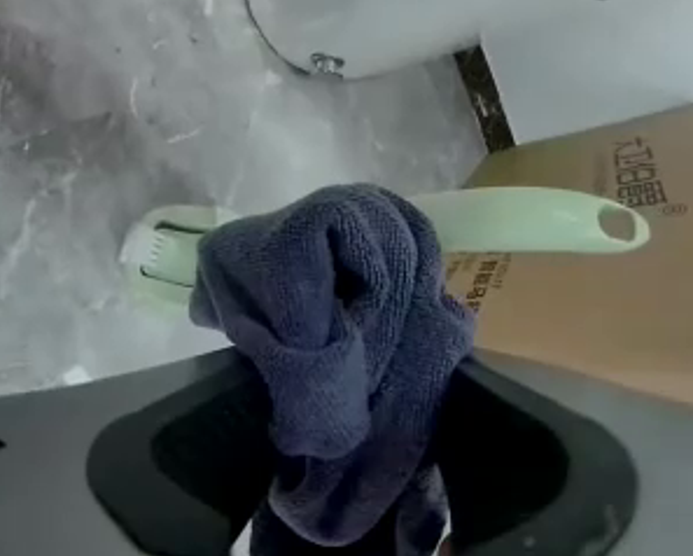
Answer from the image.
dist the dark blue cloth seen at (x=325, y=342) to the spot at (x=73, y=197):
35.4 centimeters
the dark blue cloth seen at (x=325, y=342) distance from lens:
8.6 centimeters
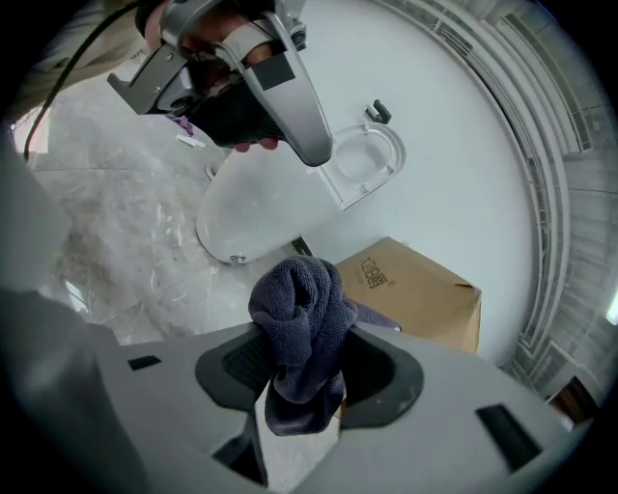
dist the cloth seen at (x=294, y=309) to the spot at (x=266, y=188):
27.8 centimeters
the cloth seen at (x=294, y=309) distance from lens:
8.5 centimeters
